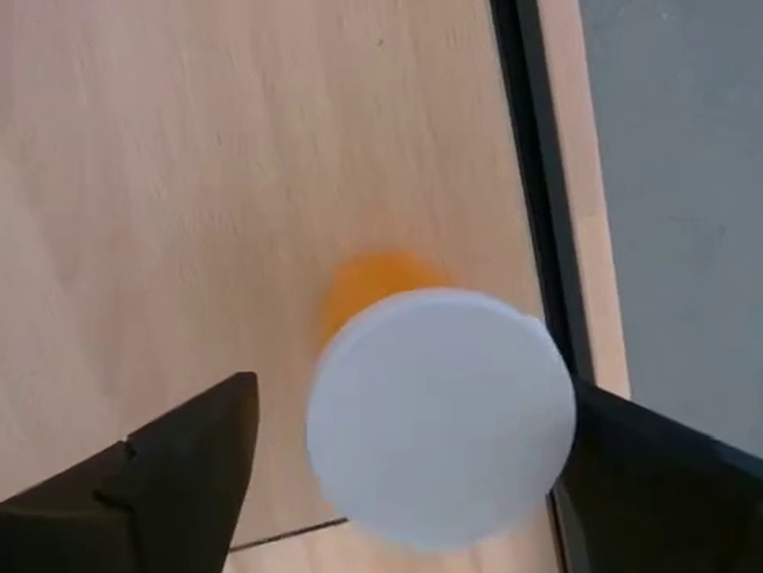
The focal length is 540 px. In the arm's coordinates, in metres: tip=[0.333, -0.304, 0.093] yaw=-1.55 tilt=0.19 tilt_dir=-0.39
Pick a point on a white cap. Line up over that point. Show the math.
White cap: at (443, 405)
Spot straight below the gripper: (405, 391)
Offset right in the image ≈ 0.002 m
Offset up in the image ≈ 0.007 m (measured parallel to the ground, though from here the point appears below the landing spot)
Image right, in the arm's axes = (cos(yaw), sin(yaw)) = (cos(-1.55), sin(-1.55)) = (0.021, -1.000)
Image up, in the arm's axes = (-sin(yaw), cos(yaw)) = (1.000, 0.021)
Move = offset right × image right + offset up × image up = 0.002 × (0.021, -1.000) + 0.007 × (1.000, 0.021) = (0.007, -0.002) m
Goal = tip + move = (0.333, -0.304) + (0.007, -0.002) = (0.340, -0.306) m
Length of the move = √(0.007² + (-0.002)²) = 0.007 m
Lined up before the move (within 0.02 m)? 0.007 < 0.02, so yes
